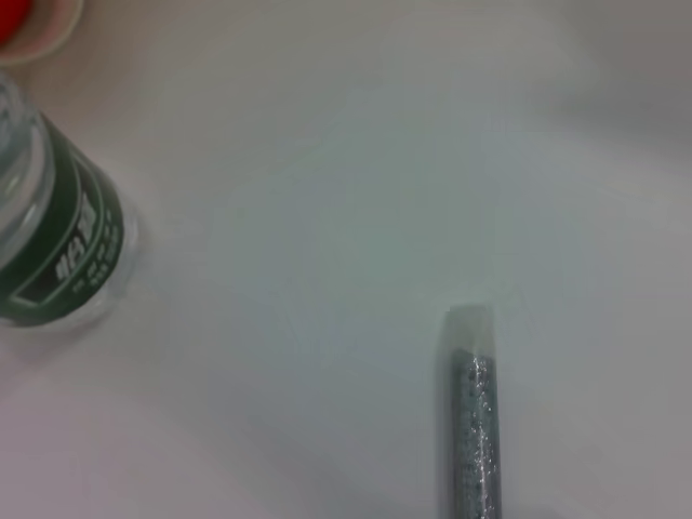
larger camera distance pixel 295,198 or pixel 70,245: pixel 295,198
estimated depth of pixel 269,394 (centimeters): 22.9
pixel 642,71 distance from lens (centimeters): 25.5
